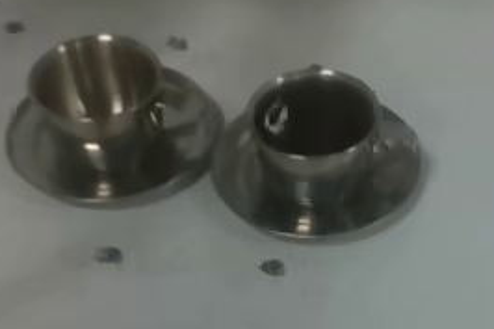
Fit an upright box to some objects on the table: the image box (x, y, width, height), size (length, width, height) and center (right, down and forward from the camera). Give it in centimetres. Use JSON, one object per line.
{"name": "metal saucer", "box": [7, 69, 216, 139], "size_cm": [9.4, 6.8, 1.5], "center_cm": [-5.5, -0.7, 52.3]}

